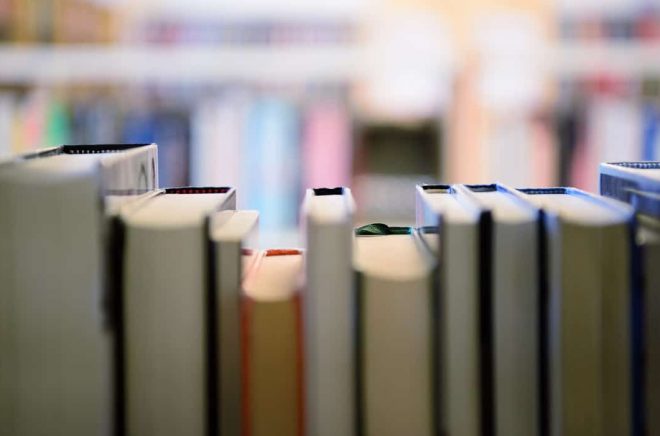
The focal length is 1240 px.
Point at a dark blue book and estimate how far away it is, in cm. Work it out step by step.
Position in the image: (633, 184)
Endpoints: (600, 168), (659, 198)
Apparent span = √((659 − 600)² + (198 − 168)²) = 66 px
Physical span ≈ 4.7 cm
Distance = focal length × physical span / apparent span = 1240 × 4.7 / 66 = 88.3 cm
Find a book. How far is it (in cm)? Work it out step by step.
Position in the image: (272, 163)
Endpoints: (270, 98), (273, 231)
Apparent span = √((273 − 270)² + (231 − 98)²) = 133 px
Physical span ≈ 20.9 cm
Distance = focal length × physical span / apparent span = 1240 × 20.9 / 133 = 194.9 cm
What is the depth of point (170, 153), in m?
1.912
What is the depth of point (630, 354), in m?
0.839
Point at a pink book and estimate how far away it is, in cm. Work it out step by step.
Position in the image: (327, 146)
Endpoints: (326, 185), (327, 102)
Apparent span = √((327 − 326)² + (185 − 102)²) = 83 px
Physical span ≈ 13.2 cm
Distance = focal length × physical span / apparent span = 1240 × 13.2 / 83 = 197.2 cm
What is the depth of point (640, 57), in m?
1.895
